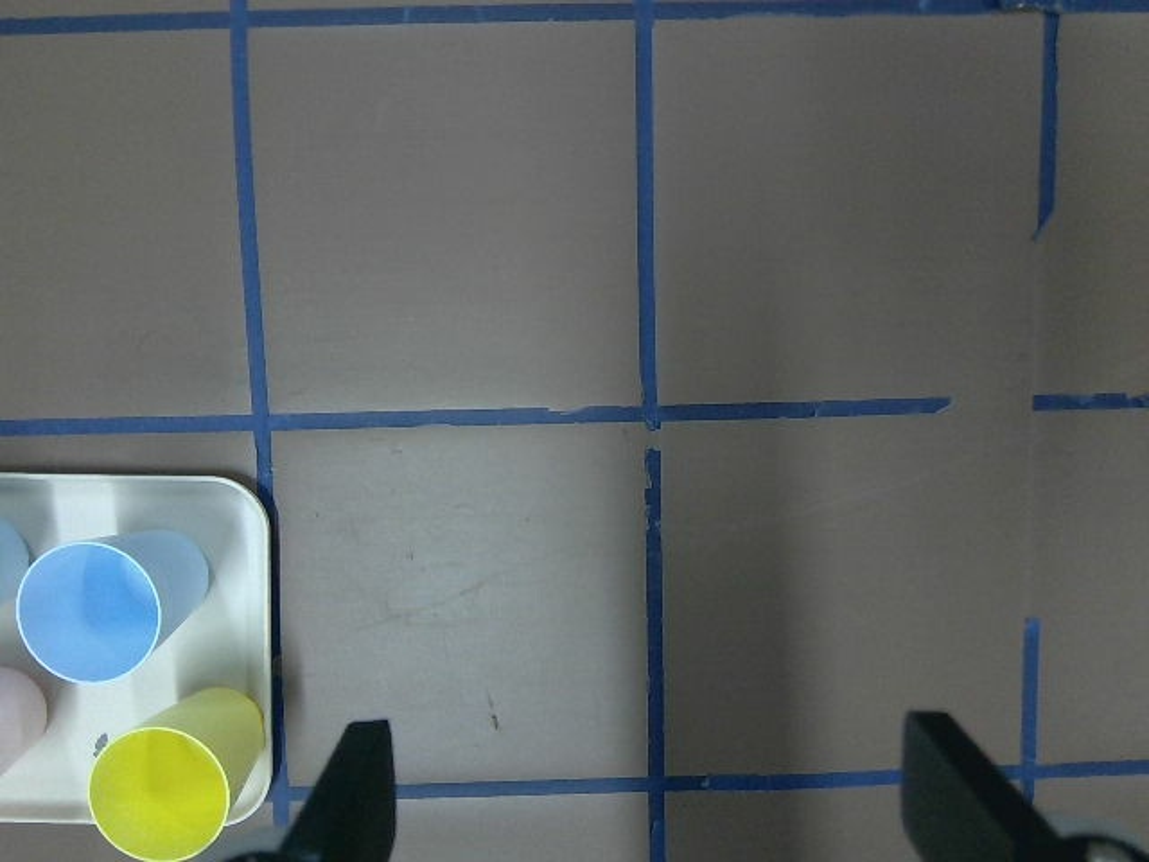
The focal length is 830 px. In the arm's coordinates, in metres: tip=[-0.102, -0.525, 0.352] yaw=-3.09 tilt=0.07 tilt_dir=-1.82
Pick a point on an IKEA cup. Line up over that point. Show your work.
IKEA cup: pixel (105, 600)
Going straight down, the gripper lands at: (593, 501)
Error right in the picture: about -0.286 m
Error up in the picture: about -0.046 m
Picture right, in the arm's axes = (cos(yaw), sin(yaw)) = (cos(-3.09), sin(-3.09)) = (-0.999, -0.052)
Picture up, in the arm's axes = (-sin(yaw), cos(yaw)) = (0.052, -0.999)
Move = error right * picture right + error up * picture up = -0.286 * (-0.999, -0.052) + (-0.046) * (0.052, -0.999) = (0.283, 0.061) m
Target = tip + move = (-0.102, -0.525) + (0.283, 0.061) = (0.181, -0.464) m
Length of the move = sqrt(0.283^2 + 0.061^2) = 0.289 m
Already lined up (within 0.02 m)? 0.289 >= 0.02, so no
